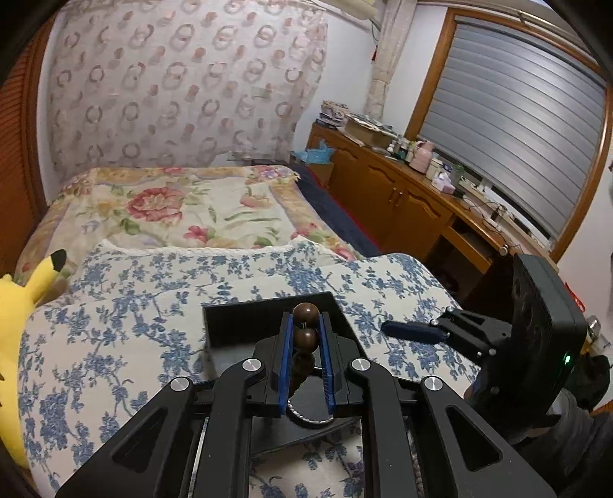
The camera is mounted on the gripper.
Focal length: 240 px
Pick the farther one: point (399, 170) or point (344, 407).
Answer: Point (399, 170).
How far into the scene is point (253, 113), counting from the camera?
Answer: 5.4 feet.
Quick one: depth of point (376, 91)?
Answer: 5.3 feet.
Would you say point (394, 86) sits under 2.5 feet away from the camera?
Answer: No.
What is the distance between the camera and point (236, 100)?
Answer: 4.9 feet.
